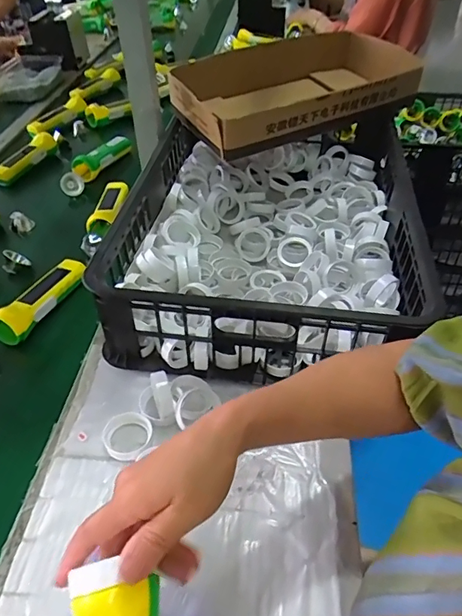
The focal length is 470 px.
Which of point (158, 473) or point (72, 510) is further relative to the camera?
point (72, 510)

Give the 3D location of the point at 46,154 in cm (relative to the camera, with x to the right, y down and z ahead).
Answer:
(-42.2, -35.1, 107.5)

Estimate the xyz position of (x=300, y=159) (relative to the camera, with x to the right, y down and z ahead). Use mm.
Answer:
(141, -300, 951)

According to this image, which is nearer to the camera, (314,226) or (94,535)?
(94,535)

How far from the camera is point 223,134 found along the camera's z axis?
2.386 ft

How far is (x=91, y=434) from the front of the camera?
1.788 ft

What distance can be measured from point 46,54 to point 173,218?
0.997 meters

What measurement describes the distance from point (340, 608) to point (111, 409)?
31.8cm

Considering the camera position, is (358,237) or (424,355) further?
(358,237)

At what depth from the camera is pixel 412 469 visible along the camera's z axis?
47.6 cm

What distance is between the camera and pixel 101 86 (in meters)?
1.301

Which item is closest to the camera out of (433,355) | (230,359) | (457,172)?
(433,355)

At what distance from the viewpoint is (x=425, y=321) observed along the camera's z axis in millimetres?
490

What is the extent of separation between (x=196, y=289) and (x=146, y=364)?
0.119 m

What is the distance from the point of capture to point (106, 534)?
0.293 m

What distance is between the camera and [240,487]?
0.494 m

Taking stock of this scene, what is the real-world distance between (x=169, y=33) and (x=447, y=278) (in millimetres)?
1392

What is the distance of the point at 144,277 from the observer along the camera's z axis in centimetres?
67.4

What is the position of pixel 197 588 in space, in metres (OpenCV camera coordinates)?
(-0.029, 0.246, 0.413)

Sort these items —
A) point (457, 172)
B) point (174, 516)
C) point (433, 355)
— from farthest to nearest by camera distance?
point (457, 172) → point (433, 355) → point (174, 516)

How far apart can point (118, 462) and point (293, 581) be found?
0.712ft

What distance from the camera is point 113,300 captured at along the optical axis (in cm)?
52.6

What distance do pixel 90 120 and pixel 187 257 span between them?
0.691 m
